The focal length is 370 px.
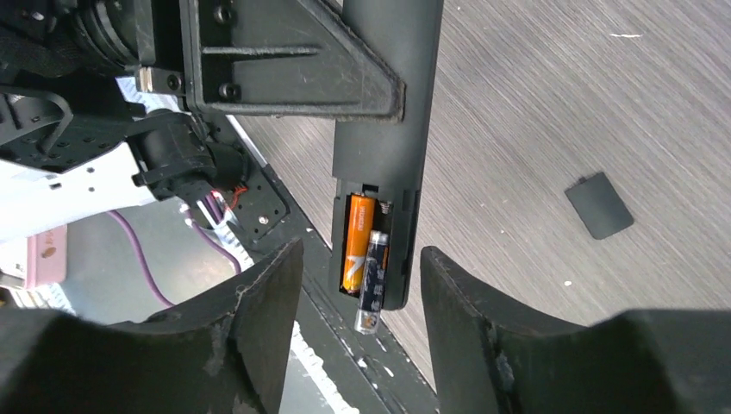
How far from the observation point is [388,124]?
143mm

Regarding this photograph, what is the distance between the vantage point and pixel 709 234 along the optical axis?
0.33m

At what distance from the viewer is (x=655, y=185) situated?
0.34 m

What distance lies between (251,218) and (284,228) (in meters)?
0.05

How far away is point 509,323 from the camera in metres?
0.07

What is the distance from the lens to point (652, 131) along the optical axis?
34.0 cm

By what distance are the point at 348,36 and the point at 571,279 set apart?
342mm

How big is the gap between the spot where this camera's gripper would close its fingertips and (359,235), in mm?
10

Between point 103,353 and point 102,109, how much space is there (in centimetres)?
23.7

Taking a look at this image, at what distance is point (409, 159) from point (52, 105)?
8.37 inches

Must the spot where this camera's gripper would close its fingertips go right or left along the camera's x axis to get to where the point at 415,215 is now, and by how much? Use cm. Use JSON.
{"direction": "right", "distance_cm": 2.3}

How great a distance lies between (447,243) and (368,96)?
0.30 m

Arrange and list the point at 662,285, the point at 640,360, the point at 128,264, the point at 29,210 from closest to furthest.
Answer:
the point at 640,360, the point at 29,210, the point at 662,285, the point at 128,264

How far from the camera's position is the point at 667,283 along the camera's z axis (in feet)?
1.12

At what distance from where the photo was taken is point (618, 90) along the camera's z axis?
0.35 meters

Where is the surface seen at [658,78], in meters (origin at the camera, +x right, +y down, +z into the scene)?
(0.265, -0.118, 0.336)

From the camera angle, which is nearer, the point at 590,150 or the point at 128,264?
the point at 590,150

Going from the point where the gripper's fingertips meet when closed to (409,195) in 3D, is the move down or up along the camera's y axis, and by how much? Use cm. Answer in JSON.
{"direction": "up", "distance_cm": 2.2}

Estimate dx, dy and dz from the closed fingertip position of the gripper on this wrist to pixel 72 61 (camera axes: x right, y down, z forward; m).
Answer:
(-0.154, -0.095, 0.046)

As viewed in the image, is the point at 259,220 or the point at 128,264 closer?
the point at 259,220

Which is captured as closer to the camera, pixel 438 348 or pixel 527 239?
pixel 438 348

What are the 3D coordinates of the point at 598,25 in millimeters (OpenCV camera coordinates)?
(219, -173, 350)

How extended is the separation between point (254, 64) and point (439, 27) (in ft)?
0.25

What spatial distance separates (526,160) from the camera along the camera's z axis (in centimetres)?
37.8

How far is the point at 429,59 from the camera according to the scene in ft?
0.45

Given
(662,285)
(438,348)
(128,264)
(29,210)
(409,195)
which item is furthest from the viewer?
(128,264)

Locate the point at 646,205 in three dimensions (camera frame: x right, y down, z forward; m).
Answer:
(0.261, -0.002, 0.345)
